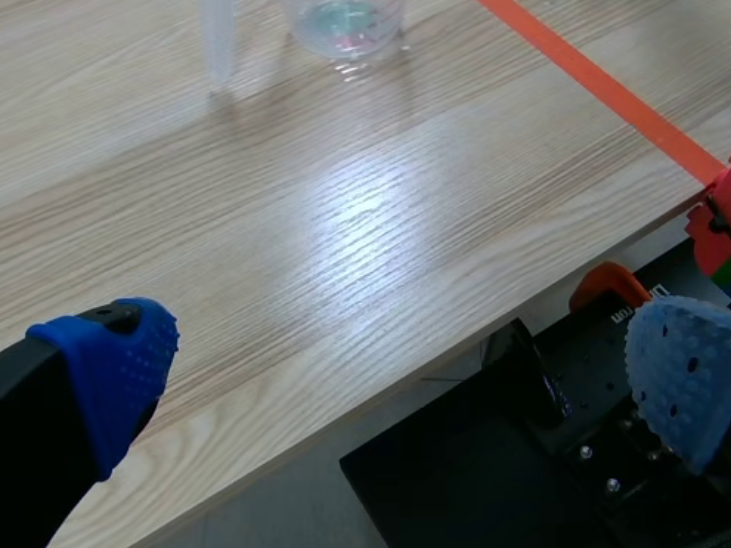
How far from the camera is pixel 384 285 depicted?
286 millimetres

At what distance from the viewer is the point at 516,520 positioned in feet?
1.45

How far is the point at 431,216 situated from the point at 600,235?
0.09 metres

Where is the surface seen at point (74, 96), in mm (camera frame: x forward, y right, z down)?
(360, -180, -110)

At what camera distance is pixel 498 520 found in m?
0.44

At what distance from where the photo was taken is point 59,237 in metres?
0.30

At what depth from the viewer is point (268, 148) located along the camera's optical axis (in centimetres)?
33.4

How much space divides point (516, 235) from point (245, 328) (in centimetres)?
14.4

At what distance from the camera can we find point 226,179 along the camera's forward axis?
32.2cm

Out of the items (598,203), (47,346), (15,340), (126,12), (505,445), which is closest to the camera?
(47,346)

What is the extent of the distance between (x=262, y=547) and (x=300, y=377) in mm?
739

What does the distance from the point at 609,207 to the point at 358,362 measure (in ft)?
0.52

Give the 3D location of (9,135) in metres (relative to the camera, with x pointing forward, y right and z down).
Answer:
(0.343, -0.211, -0.083)

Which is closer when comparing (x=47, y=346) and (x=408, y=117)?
(x=47, y=346)

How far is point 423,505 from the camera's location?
1.504 feet

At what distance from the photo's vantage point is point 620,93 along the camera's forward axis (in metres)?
0.35

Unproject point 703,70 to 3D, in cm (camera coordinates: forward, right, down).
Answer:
(36.0, 20.6, -12.4)

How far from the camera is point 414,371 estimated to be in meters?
0.26

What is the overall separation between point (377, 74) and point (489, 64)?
0.230 ft

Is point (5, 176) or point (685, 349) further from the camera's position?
point (5, 176)

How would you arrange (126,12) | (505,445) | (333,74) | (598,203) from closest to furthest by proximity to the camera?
(598,203), (333,74), (126,12), (505,445)

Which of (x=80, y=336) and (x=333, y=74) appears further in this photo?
(x=333, y=74)

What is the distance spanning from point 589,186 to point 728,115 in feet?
0.34
